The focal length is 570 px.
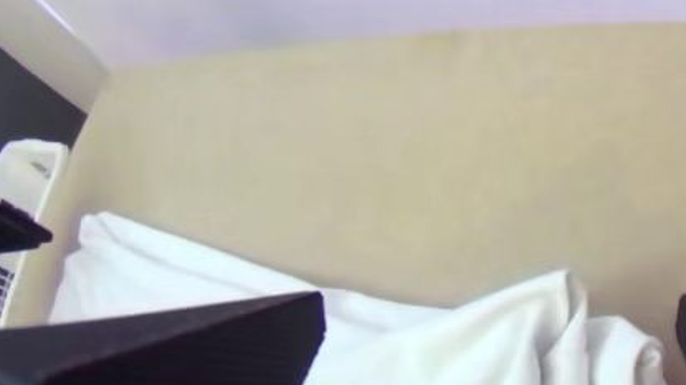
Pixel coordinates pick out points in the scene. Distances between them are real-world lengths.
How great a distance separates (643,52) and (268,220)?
0.31 meters

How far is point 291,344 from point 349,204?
0.33 m

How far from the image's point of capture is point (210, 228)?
0.50 meters

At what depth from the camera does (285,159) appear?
0.48 metres

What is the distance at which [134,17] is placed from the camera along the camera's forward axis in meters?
0.92

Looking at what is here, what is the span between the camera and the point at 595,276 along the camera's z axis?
293 mm

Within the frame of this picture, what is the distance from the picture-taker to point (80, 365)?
0.06m

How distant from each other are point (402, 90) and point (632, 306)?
0.812ft

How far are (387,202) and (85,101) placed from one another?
1.45 m

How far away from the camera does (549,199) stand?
33.1 centimetres

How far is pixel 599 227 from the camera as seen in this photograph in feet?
1.00

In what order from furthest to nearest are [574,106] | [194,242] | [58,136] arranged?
1. [58,136]
2. [194,242]
3. [574,106]

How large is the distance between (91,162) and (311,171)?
411 millimetres

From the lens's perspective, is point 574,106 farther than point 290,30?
No

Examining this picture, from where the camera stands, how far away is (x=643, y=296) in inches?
10.71

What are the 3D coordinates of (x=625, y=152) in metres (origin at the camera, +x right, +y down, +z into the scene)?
(0.170, -0.024, 0.313)

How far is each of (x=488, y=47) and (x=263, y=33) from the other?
1.499 ft

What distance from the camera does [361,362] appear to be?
34.9 cm

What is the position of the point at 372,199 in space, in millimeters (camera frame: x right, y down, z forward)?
(21, 5, 411)

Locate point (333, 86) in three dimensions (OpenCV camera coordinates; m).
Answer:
(-0.010, -0.091, 0.493)

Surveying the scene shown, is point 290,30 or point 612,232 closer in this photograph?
point 612,232

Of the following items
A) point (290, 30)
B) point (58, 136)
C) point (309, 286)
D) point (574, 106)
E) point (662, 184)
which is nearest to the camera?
point (662, 184)
